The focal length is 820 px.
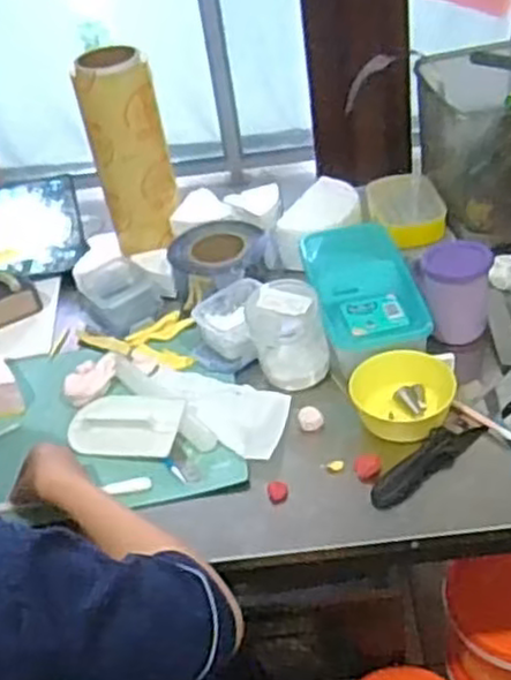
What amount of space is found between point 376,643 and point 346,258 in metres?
0.717

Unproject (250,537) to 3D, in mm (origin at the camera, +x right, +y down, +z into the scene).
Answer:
(-4, 204, 845)

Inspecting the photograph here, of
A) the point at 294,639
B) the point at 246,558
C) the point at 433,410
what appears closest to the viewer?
the point at 246,558

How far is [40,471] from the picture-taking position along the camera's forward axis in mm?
836

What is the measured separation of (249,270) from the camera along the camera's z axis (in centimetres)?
110.0

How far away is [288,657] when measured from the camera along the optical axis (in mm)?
1433

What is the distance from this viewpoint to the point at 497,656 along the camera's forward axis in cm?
113.6

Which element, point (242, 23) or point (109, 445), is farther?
point (242, 23)

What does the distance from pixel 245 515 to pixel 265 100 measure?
6.707 ft

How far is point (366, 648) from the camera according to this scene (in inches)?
55.23

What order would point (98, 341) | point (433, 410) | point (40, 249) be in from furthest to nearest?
point (40, 249) → point (98, 341) → point (433, 410)

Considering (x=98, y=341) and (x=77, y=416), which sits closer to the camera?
(x=77, y=416)

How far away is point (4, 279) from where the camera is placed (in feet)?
3.695

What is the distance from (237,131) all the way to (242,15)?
38.0 centimetres

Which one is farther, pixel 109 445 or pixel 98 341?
pixel 98 341

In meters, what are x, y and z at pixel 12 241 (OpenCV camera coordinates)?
(-0.362, -0.147, 1.236)

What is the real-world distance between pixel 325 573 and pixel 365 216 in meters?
0.551

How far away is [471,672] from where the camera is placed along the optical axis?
3.936 feet

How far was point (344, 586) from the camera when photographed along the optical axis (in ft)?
4.144

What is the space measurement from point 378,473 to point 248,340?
0.236 m

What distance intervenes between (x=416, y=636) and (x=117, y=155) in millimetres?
956

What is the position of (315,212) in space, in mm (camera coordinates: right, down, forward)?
(86, -182, 1163)

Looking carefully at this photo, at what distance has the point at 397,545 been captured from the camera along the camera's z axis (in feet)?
2.705
